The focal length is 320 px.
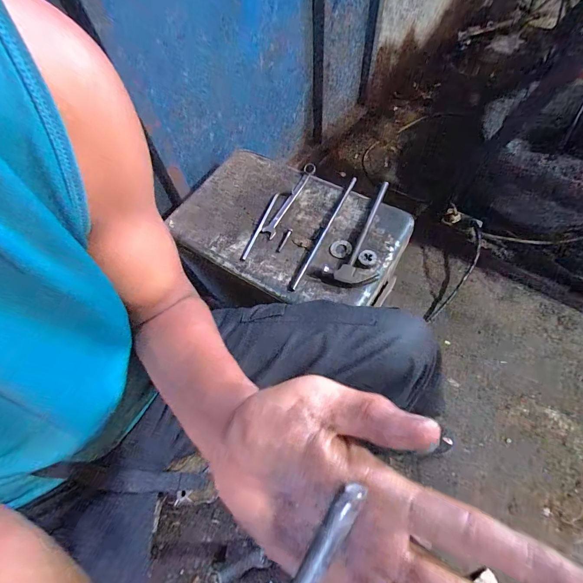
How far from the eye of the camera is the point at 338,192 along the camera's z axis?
733 mm

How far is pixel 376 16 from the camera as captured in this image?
1.146 metres

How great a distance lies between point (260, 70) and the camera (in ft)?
2.880

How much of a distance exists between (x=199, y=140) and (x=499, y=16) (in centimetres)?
199.0

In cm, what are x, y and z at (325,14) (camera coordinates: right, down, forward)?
(10.2, -81.9, 93.9)

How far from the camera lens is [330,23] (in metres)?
0.972

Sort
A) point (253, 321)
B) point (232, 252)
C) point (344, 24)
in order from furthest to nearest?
point (344, 24) → point (232, 252) → point (253, 321)

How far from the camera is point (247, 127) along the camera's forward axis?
0.928 metres

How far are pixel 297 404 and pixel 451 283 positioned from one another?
97.8 centimetres

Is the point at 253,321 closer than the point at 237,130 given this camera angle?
Yes

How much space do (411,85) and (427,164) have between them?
0.507 metres

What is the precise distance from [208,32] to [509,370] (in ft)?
3.702

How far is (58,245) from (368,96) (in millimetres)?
1503

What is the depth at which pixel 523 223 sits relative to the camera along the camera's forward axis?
1015mm

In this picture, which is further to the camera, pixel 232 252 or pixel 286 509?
pixel 232 252

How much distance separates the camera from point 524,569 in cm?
12.7

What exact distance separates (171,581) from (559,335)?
46.83 inches

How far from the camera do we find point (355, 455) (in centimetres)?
16.1

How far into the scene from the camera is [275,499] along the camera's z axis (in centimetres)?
16.9

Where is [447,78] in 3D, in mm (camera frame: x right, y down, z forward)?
(750, -1023, 1531)

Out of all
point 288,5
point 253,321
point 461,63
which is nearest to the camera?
point 253,321

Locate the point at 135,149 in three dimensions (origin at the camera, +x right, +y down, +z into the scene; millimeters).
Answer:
(-108, -98, 219)

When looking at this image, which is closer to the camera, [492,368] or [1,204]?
[1,204]
